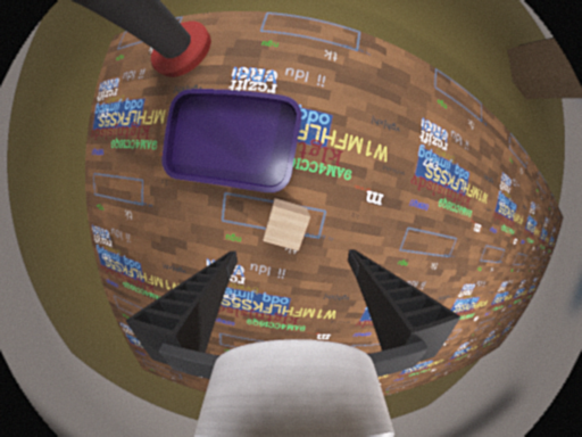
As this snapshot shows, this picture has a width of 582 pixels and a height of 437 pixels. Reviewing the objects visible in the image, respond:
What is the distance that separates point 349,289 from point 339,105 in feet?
0.884

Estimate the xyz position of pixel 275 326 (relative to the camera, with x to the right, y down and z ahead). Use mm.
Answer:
(-27, 189, 314)

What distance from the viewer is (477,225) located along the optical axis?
27.4cm

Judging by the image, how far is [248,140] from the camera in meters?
0.223

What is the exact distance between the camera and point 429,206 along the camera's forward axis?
0.258 meters

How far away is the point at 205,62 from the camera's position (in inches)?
7.43

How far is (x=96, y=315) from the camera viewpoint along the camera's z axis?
1173 millimetres

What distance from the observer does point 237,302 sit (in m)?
0.296

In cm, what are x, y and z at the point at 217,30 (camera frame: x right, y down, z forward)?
(-10.2, -26.1, 17.3)

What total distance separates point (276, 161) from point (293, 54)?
147 mm

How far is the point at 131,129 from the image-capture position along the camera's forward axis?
207 millimetres

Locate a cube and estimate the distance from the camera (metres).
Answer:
[287,224], 0.215 metres

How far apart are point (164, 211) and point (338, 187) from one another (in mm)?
246

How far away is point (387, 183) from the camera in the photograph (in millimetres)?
247

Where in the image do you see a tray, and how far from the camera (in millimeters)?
[232, 138], 221 millimeters

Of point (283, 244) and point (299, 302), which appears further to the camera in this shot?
point (299, 302)

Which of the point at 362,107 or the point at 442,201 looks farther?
the point at 442,201

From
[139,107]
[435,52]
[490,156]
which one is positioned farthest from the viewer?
[435,52]

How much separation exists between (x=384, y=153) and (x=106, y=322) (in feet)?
8.239
